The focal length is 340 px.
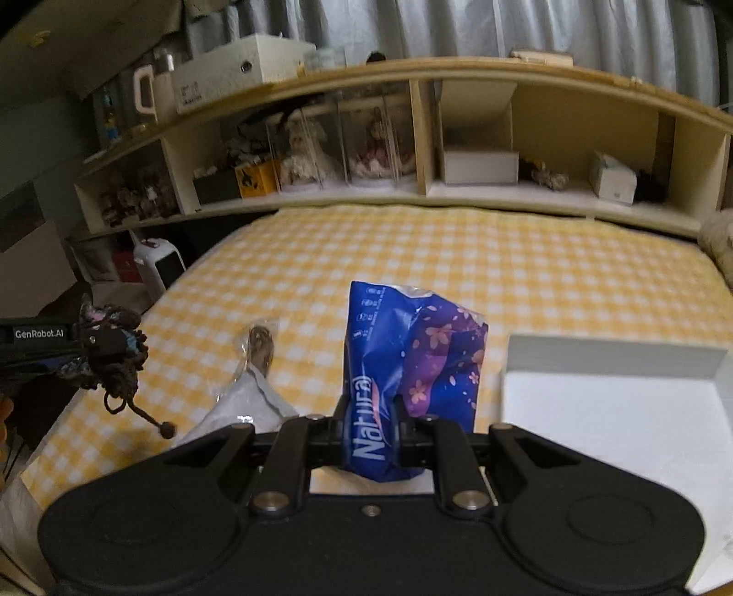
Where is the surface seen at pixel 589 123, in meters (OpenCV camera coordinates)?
(0.547, -0.493, 0.633)

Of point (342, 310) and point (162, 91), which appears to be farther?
point (162, 91)

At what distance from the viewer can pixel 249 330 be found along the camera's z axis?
416 millimetres

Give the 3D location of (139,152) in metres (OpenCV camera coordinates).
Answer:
(-0.982, -0.689, 1.046)

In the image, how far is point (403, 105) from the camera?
0.612 m

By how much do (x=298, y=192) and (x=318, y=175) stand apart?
66mm

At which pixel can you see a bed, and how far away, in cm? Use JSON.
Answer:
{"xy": [526, 256], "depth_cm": 50.5}

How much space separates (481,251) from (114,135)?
135.3 cm

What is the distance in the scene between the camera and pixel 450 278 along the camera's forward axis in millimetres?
488

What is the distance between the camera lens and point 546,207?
60.5cm

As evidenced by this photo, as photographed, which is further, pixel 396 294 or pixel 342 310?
pixel 342 310

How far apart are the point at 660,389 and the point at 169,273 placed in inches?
41.03

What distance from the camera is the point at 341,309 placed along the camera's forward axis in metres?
0.461

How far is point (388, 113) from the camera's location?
2.066ft

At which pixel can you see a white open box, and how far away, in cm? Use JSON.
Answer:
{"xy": [614, 353], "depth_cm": 30.5}

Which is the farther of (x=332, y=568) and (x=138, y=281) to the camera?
(x=138, y=281)

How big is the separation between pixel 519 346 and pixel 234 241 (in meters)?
0.576

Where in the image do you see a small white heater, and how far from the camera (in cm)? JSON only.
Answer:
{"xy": [160, 266], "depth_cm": 76.8}

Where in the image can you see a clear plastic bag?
(249,399)

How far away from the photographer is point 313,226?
0.659 m

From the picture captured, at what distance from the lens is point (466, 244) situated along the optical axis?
547 millimetres

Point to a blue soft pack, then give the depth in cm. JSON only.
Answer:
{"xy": [407, 366], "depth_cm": 13.6}
